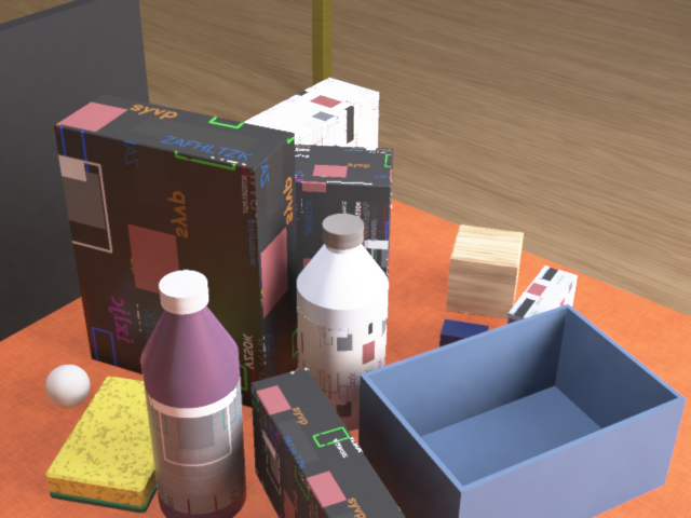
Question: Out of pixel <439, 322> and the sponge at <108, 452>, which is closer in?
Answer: It looks like the sponge at <108, 452> is nearer.

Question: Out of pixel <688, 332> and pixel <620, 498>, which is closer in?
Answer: It looks like pixel <620, 498> is nearer.

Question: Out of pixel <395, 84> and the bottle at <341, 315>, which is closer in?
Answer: It looks like the bottle at <341, 315> is nearer.

